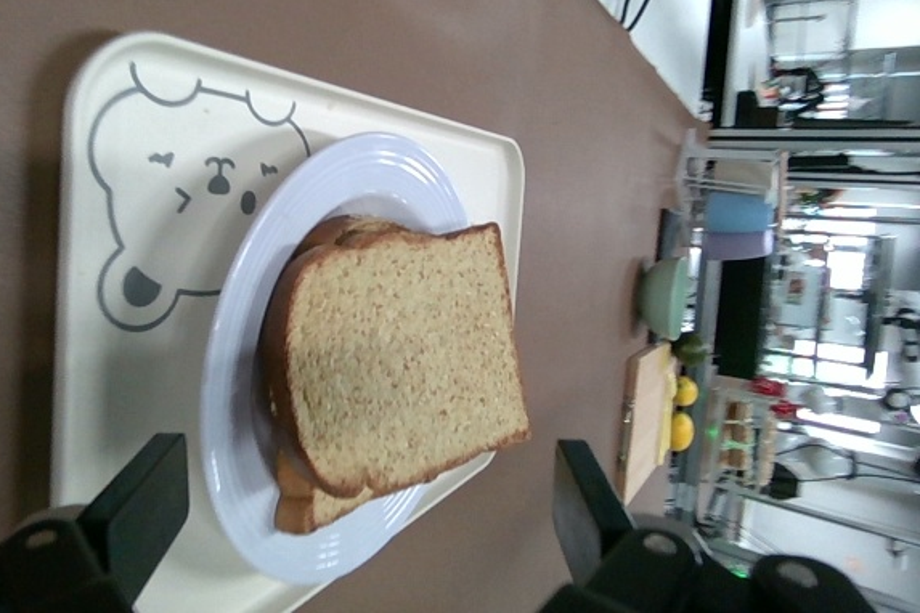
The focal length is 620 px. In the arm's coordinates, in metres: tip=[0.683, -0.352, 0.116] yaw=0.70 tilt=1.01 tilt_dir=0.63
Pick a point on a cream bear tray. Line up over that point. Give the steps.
Cream bear tray: at (183, 132)
Going straight down, the gripper lands at: (99, 382)
Gap right in the picture ≈ 0.043 m
Gap up in the picture ≈ 0.092 m
Picture right, in the arm's axes = (cos(yaw), sin(yaw)) = (cos(0.70), sin(0.70)) = (0.765, 0.644)
Picture up, in the arm's axes = (-sin(yaw), cos(yaw)) = (-0.644, 0.765)
Move = gap right · picture right + gap up · picture up = 0.043 · (0.765, 0.644) + 0.092 · (-0.644, 0.765) = (-0.026, 0.098) m
Goal = tip + move = (0.683, -0.352) + (-0.026, 0.098) = (0.657, -0.254) m
Distance to move = √((-0.026)² + 0.098²) = 0.101 m
Lined up already (within 0.02 m)? 0.101 ≥ 0.02, so no
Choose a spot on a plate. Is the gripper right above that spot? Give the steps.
Plate: at (379, 175)
Going straight down, the gripper lands at: (99, 382)
Gap right in the picture ≈ 0.135 m
Gap up in the picture ≈ 0.070 m
Picture right, in the arm's axes = (cos(yaw), sin(yaw)) = (cos(0.70), sin(0.70)) = (0.765, 0.644)
Picture up, in the arm's axes = (-sin(yaw), cos(yaw)) = (-0.644, 0.765)
Move = gap right · picture right + gap up · picture up = 0.135 · (0.765, 0.644) + 0.070 · (-0.644, 0.765) = (0.058, 0.140) m
Goal = tip + move = (0.683, -0.352) + (0.058, 0.140) = (0.741, -0.212) m
Distance to move = √(0.058² + 0.140²) = 0.152 m
Lined up (within 0.02 m)? 0.152 ≥ 0.02, so no
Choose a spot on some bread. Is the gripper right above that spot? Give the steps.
Bread: at (390, 352)
Going straight down, the gripper lands at: (99, 382)
Gap right in the picture ≈ 0.093 m
Gap up in the picture ≈ -0.005 m, ignoring height (the point only appears above the landing spot because of the viewpoint)
Picture right, in the arm's axes = (cos(yaw), sin(yaw)) = (cos(0.70), sin(0.70)) = (0.765, 0.644)
Picture up, in the arm's axes = (-sin(yaw), cos(yaw)) = (-0.644, 0.765)
Move = gap right · picture right + gap up · picture up = 0.093 · (0.765, 0.644) + (-0.005) · (-0.644, 0.765) = (0.074, 0.056) m
Goal = tip + move = (0.683, -0.352) + (0.074, 0.056) = (0.757, -0.296) m
Distance to move = √(0.074² + 0.056²) = 0.093 m
Lined up (within 0.02 m)? 0.093 ≥ 0.02, so no
